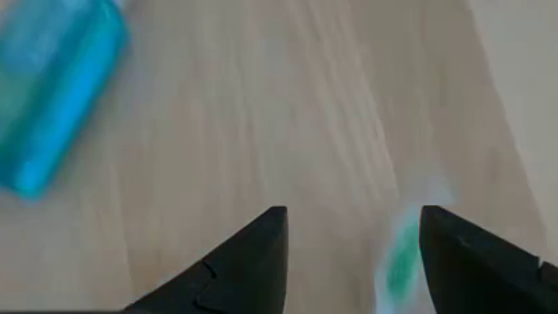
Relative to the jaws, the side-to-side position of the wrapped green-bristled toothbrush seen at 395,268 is 18 mm to the right.
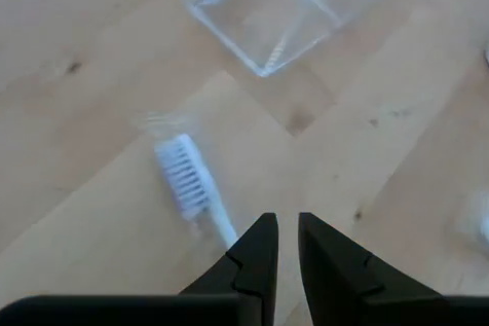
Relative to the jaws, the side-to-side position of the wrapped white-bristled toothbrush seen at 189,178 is 37 mm to the left.
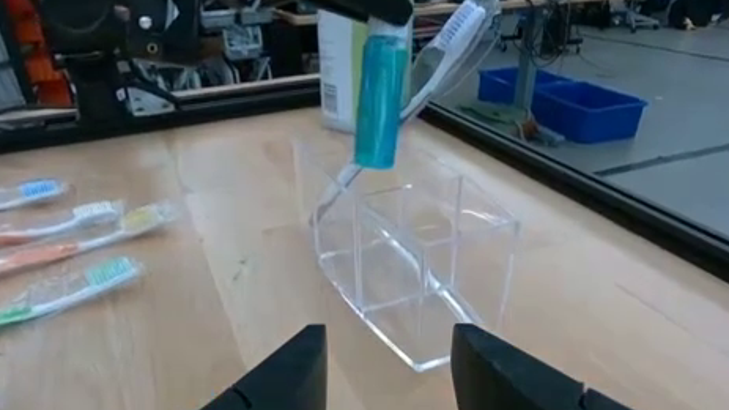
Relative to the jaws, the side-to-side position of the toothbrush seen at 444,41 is 53 mm to the right.
